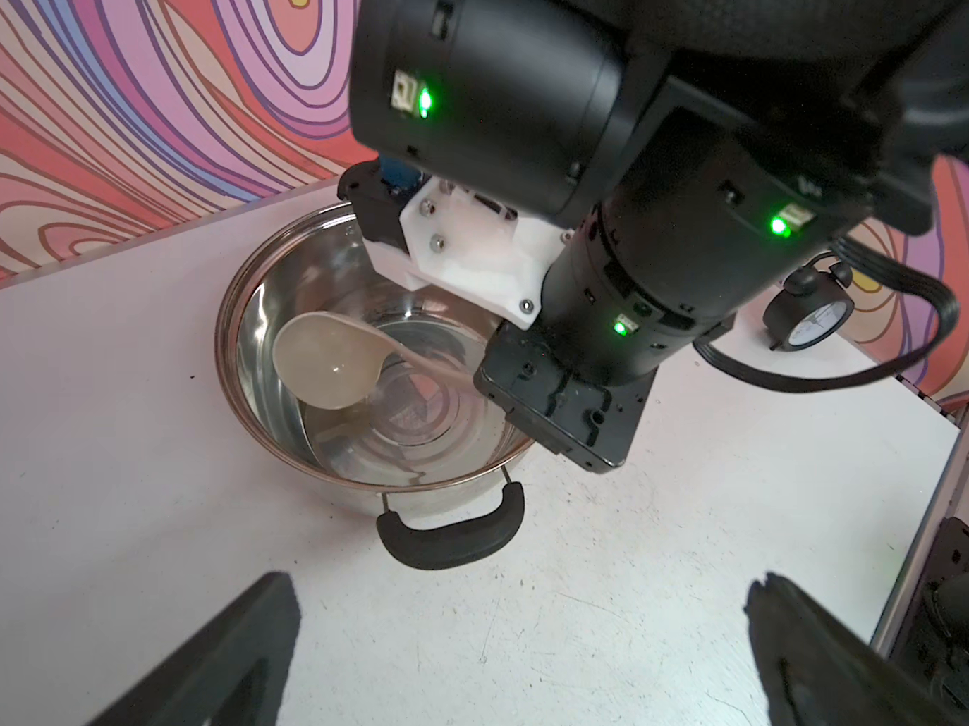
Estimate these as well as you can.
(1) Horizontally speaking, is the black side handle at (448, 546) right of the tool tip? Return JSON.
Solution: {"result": false}
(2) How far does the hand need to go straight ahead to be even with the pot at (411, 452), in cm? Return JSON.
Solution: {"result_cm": 26.1}
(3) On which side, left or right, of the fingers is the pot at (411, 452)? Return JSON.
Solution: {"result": "left"}
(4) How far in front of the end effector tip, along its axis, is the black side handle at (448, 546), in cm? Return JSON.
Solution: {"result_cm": 11.8}
